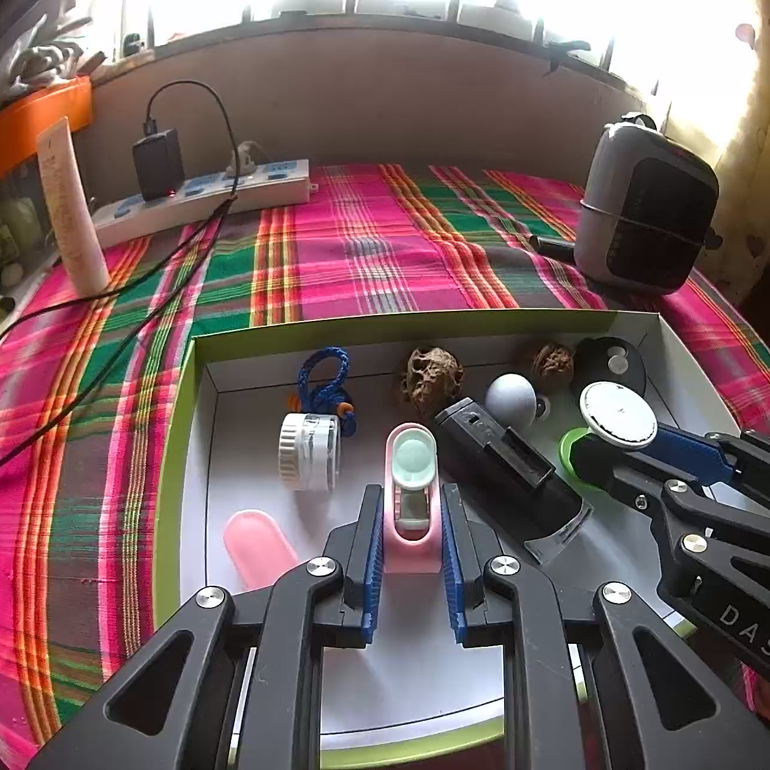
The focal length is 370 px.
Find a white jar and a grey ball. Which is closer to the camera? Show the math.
White jar: at (308, 450), depth ≈ 11.2 cm
Grey ball: at (509, 397), depth ≈ 13.9 cm
Comparison: 11.2 < 13.9
Answer: white jar
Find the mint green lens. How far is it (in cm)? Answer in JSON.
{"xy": [414, 458], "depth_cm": 11.7}
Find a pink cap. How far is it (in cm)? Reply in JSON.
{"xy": [260, 546], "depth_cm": 9.1}
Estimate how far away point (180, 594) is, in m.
0.082
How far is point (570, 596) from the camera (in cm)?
6.9
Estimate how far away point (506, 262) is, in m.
0.243
